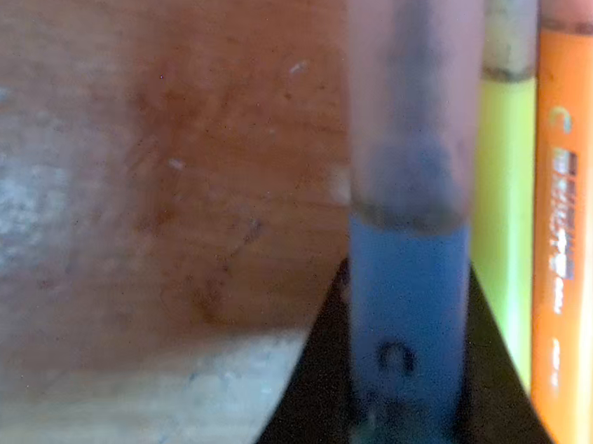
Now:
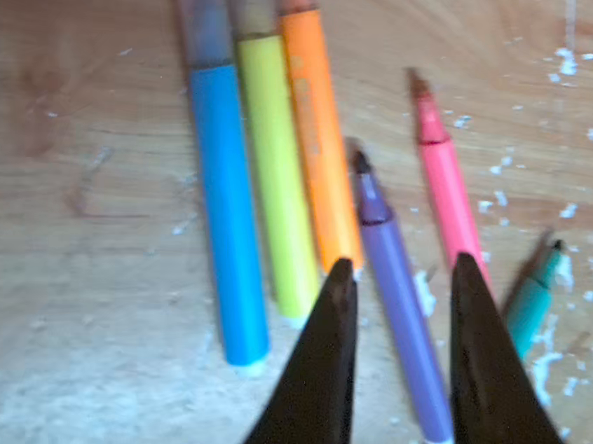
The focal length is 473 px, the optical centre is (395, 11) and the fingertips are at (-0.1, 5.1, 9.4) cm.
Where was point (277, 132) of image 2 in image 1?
[510, 231]
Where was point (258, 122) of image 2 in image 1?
[483, 211]
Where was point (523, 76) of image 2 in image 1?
out of view
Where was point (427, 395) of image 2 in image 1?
out of view
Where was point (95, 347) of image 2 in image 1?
out of view
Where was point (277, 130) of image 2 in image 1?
[512, 228]
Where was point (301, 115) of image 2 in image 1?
[548, 202]
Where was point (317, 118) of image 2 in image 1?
[586, 213]
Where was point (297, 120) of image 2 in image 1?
[541, 209]
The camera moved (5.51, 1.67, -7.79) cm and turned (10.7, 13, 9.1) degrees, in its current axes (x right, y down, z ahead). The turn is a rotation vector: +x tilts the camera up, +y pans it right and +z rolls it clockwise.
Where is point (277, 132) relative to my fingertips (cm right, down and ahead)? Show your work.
In image 1: (510, 231)
Lens distortion: small
With the camera's turn undone = (510, 231) rotated by (-10.7, -13, -9.1) degrees = (450, 323)
Shift in y = 323 - 132 = 191 px
Pixels from centre = 323 - 11 = 312 px
Depth = (focal length · move down - pixels from centre · move ahead) / shift = (473 · 1.67 - 312 · (-7.79)) / 191 = (789.91 - (-2430.48)) / 191 = 3220.39 / 191 = 16.9 cm
Right of the camera ≈ -4.2 cm
Down from the camera ≈ 4.0 cm
Offset = (right, down, depth) - fingertips = (-4.2, 4.0, 16.9) - (-0.1, 5.1, 9.4) = (-4.1, -1.1, 7.5) cm
Is that point where the fingertips would close? no
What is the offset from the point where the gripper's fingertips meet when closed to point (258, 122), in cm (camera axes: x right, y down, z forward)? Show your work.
In image 1: (483, 211)
Lens distortion: small
With the camera's turn undone = (483, 211) rotated by (-10.7, -13, -9.1) degrees = (418, 309)
Shift in y = 309 - 122 = 187 px
Pixels from centre = 309 - 11 = 298 px
Depth = (focal length · move down - pixels from centre · move ahead) / shift = (473 · 1.67 - 298 · (-7.79)) / 187 = (789.91 - (-2321.42)) / 187 = 3111.33 / 187 = 16.6 cm
Right of the camera ≈ -4.8 cm
Down from the camera ≈ 3.6 cm
Offset = (right, down, depth) - fingertips = (-4.8, 3.6, 16.6) - (-0.1, 5.1, 9.4) = (-4.7, -1.5, 7.2) cm
Is that point where the fingertips would close? no
